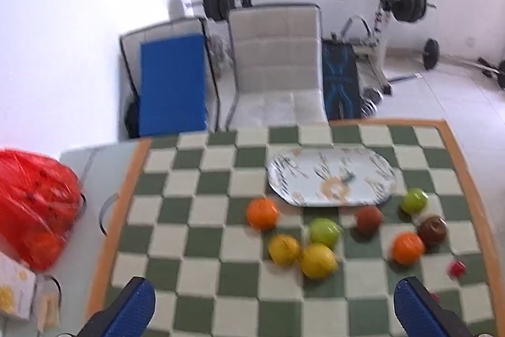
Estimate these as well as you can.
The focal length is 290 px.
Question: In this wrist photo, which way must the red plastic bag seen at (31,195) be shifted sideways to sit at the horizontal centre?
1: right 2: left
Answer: 1

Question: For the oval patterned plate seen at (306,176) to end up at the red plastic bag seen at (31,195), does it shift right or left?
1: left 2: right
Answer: 1

